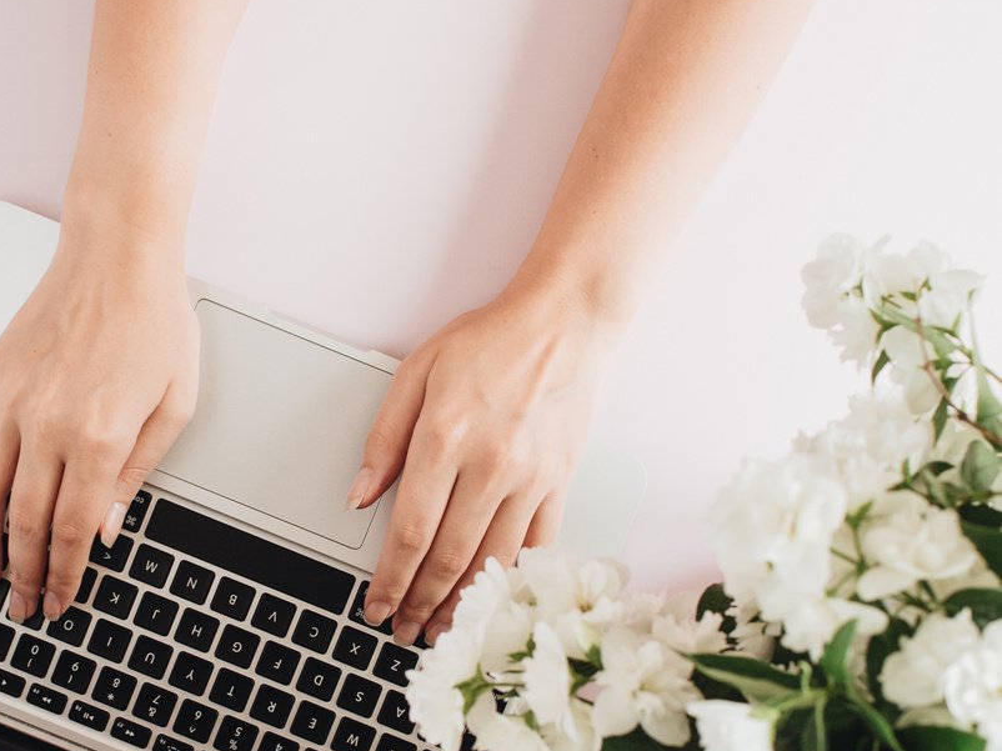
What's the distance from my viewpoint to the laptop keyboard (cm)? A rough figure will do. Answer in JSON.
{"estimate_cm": 66}
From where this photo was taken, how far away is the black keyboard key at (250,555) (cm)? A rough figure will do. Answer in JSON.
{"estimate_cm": 66}
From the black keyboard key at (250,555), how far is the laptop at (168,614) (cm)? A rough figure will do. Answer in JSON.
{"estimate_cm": 4}
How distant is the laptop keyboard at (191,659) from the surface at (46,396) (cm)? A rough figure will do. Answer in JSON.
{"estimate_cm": 12}
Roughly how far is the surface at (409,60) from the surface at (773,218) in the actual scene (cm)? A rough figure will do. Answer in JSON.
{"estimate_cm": 18}
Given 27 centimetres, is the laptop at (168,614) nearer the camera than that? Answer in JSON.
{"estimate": false}
